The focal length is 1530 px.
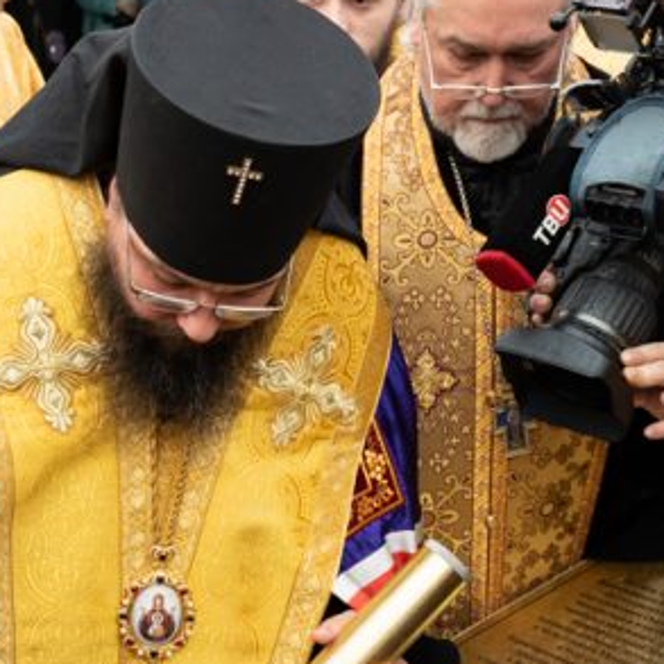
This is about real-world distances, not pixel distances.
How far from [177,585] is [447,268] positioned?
30.3 inches

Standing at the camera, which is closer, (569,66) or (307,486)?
(307,486)

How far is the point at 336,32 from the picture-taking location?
2178 mm

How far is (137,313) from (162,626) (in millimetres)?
467

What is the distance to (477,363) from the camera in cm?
268

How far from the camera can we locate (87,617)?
2226 mm

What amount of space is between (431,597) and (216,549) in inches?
15.3

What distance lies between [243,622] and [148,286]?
528 millimetres

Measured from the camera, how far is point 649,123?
6.72 feet

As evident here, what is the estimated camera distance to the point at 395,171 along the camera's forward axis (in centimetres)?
273

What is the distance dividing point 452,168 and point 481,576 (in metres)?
0.72

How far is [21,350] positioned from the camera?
2204 millimetres

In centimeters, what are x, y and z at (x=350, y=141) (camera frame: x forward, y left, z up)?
(209, -2, 26)

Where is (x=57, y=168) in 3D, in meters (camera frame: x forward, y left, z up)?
(2.29, 0.41, 0.25)

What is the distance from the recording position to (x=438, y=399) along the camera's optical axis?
2695 mm

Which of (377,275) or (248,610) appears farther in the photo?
(377,275)

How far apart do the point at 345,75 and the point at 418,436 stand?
786 mm

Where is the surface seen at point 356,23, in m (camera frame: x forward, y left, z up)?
(3.97, -0.06, 0.79)

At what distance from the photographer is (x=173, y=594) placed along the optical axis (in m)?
2.26

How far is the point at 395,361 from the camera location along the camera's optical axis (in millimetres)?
2556

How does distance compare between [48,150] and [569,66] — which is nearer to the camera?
[48,150]
